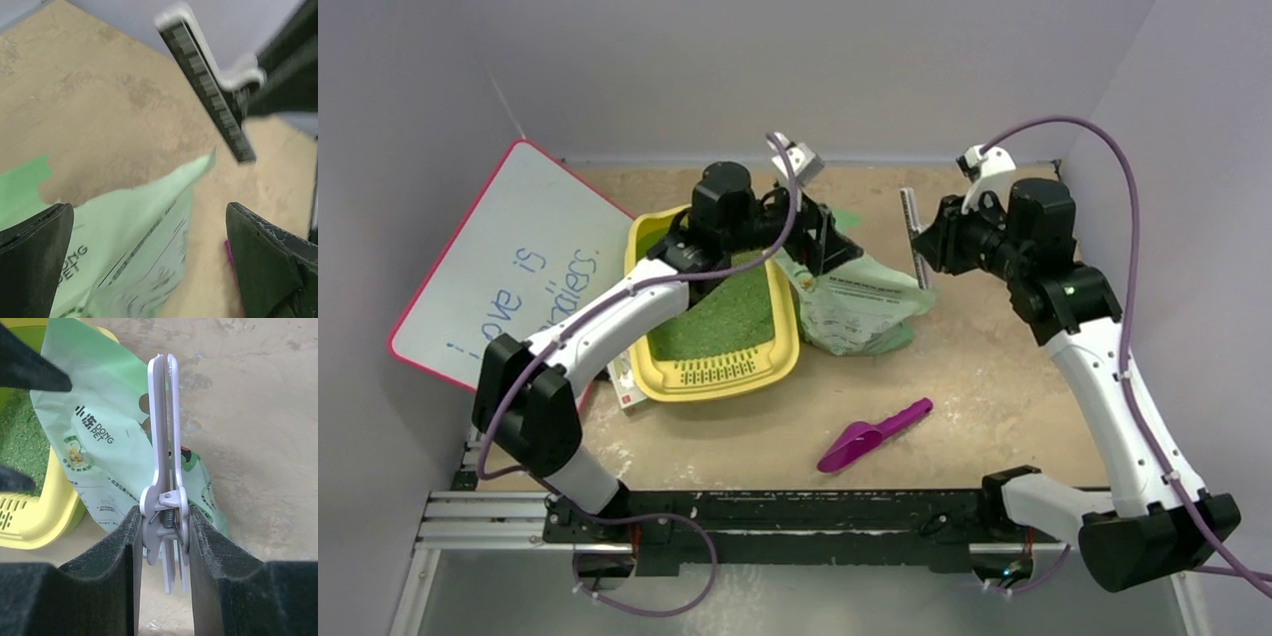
Is the target, the litter box at [16, 520], left or right of where the fingers are?
A. left
B. right
Answer: A
How far ahead, along the approach direction, is the litter box at [16, 520] from the gripper fingers?
A. 12 cm
B. 33 cm
C. 53 cm
D. 20 cm
Answer: A
With a tolerance of 4 cm, is the gripper pointed at the white bag clip at [164, 450]?
A. No
B. Yes
Answer: B
